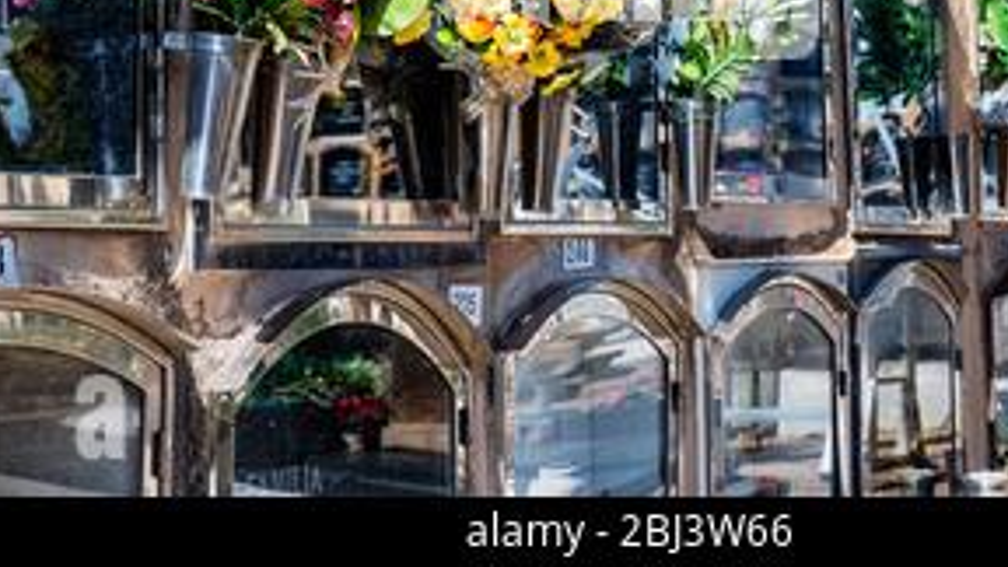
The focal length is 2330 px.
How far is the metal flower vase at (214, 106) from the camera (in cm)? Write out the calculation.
Endpoints: (214, 32), (214, 201)
Physical span ≈ 30.1 cm
Span in the image = 201 - 32 = 169 px
Distance from the camera = focal length × physical span / span in the image = 2330 × 30.1 / 169 = 415.0 cm
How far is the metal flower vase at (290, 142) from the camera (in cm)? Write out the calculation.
Endpoints: (301, 60), (264, 212)
Physical span ≈ 29.1 cm
Span in the image = √((301 - 264)² + (212 - 60)²) = 156 px
Distance from the camera = focal length × physical span / span in the image = 2330 × 29.1 / 156 = 434.6 cm
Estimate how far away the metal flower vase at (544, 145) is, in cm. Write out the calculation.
Endpoints: (545, 95), (541, 213)
Physical span ≈ 27.2 cm
Span in the image = √((545 - 541)² + (213 - 95)²) = 118 px
Distance from the camera = focal length × physical span / span in the image = 2330 × 27.2 / 118 = 537.1 cm
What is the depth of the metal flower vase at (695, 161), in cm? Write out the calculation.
Endpoints: (695, 98), (695, 211)
Physical span ≈ 30.1 cm
Span in the image = 211 - 98 = 113 px
Distance from the camera = focal length × physical span / span in the image = 2330 × 30.1 / 113 = 620.6 cm
